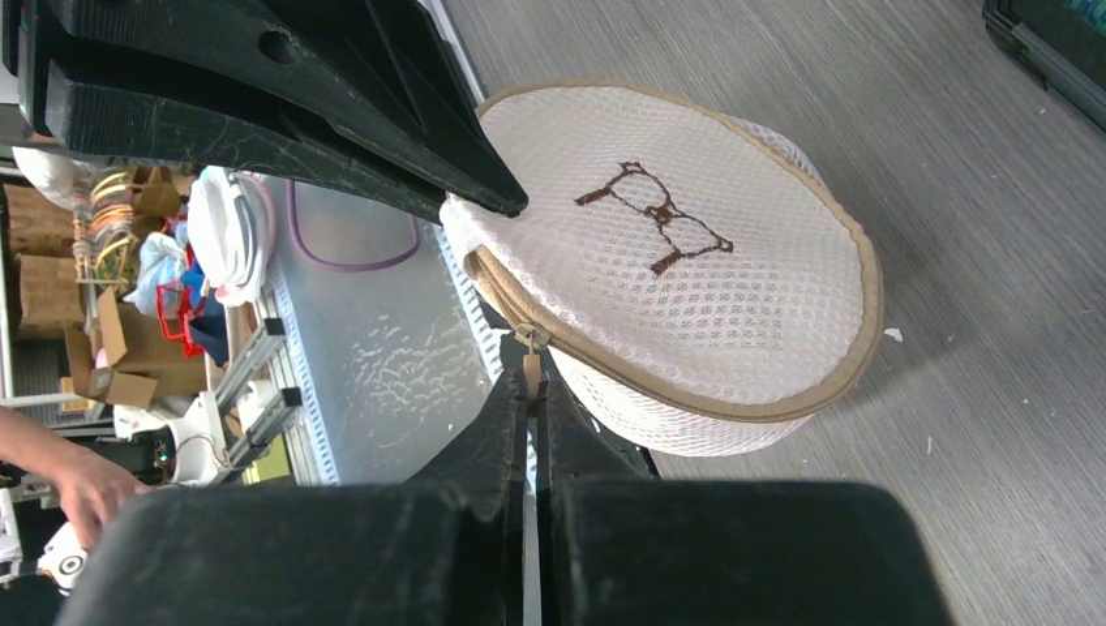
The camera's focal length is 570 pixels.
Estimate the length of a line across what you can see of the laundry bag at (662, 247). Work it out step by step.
True size ~ 15.8 cm
Edges: (528, 88), (807, 419)
Size in pixels = sqrt((807 - 528)**2 + (419 - 88)**2) = 433 px
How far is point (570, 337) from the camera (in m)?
0.149
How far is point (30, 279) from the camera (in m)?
3.145
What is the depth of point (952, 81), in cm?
30.7
